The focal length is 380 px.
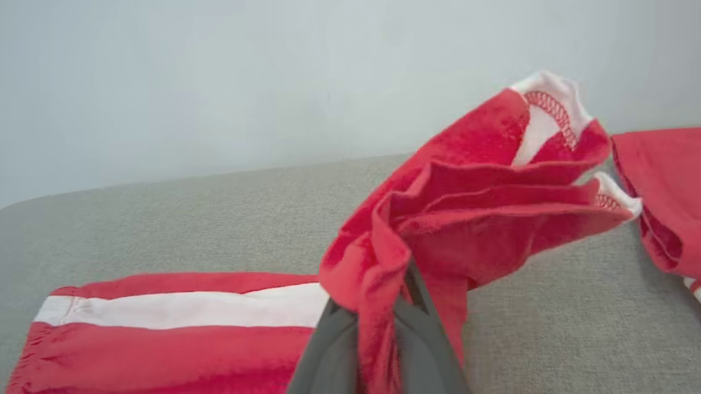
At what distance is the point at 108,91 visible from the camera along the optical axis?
632mm

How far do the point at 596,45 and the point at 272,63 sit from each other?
1.335 ft

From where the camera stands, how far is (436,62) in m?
0.489

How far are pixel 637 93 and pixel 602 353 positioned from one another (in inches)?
16.55

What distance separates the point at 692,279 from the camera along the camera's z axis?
0.519ft

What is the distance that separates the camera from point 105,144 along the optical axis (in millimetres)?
694

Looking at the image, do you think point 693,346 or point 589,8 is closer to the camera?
point 693,346

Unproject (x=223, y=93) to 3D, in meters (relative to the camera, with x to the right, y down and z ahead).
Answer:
(-0.181, -0.147, 0.586)

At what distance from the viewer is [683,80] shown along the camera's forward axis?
42.2 cm

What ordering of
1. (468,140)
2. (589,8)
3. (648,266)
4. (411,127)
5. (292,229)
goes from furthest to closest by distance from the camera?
(411,127) → (589,8) → (292,229) → (648,266) → (468,140)

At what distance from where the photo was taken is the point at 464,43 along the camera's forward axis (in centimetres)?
46.9

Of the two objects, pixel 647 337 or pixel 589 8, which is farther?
pixel 589 8

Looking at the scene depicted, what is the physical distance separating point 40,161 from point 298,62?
562 millimetres

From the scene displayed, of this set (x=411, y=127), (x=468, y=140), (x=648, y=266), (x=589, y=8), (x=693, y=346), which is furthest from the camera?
(x=411, y=127)

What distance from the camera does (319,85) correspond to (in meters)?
0.544

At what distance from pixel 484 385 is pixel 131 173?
28.51 inches

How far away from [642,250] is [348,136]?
0.429 meters

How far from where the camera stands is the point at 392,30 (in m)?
0.483

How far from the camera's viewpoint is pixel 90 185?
0.757 metres

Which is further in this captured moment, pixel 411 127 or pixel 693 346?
pixel 411 127

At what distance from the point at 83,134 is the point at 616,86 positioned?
81.7 cm

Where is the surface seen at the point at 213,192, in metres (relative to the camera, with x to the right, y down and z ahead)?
(-0.148, -0.004, 0.428)

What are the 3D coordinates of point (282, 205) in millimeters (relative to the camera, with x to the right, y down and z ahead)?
(-62, 8, 360)
